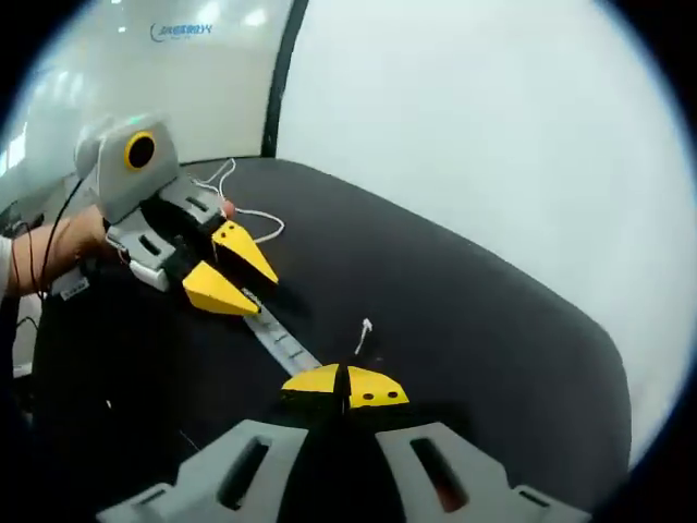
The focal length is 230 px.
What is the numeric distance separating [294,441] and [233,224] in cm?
14.1

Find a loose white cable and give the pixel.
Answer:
[257, 213]

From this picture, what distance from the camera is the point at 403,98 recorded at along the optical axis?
430mm

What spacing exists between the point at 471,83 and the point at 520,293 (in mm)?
414

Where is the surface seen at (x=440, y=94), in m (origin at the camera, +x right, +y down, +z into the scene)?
(0.202, -0.359, 0.367)

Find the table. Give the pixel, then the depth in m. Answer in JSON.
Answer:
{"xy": [490, 327], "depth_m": 0.204}

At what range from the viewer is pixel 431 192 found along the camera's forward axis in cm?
46.8

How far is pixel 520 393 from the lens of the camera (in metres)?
0.131

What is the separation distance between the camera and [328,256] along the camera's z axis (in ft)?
0.875

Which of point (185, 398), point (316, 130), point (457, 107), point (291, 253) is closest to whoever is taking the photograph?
point (185, 398)

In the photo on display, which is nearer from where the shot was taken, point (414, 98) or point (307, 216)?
point (307, 216)

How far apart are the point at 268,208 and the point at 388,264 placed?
8.56 inches

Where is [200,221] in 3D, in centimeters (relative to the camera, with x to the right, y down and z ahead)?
(-10.3, -2.8, 13.9)

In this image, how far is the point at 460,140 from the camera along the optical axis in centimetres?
38.2

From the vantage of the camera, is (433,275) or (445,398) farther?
(433,275)

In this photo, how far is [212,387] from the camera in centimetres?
11.0

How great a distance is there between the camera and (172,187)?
14.2 cm

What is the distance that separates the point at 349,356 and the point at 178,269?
129mm

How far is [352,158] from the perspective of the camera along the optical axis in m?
0.595
